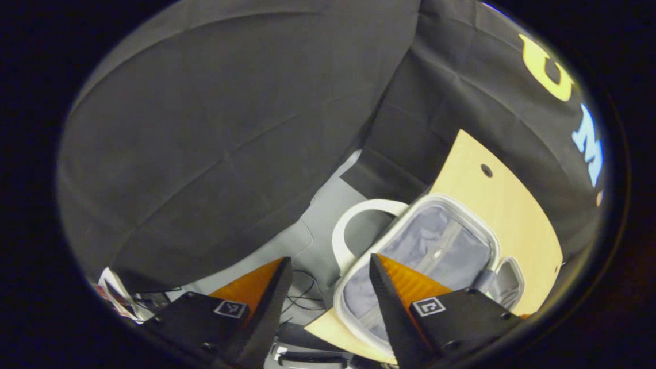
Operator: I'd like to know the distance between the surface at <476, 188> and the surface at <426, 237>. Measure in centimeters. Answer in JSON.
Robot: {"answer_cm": 34.1}
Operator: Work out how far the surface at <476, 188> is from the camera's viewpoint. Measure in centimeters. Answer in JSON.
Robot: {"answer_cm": 44.2}
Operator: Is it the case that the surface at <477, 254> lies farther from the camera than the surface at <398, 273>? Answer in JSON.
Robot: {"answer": true}
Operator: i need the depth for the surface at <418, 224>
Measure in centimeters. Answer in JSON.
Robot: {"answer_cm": 29.7}
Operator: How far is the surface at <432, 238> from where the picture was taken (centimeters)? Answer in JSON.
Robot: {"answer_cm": 28.8}
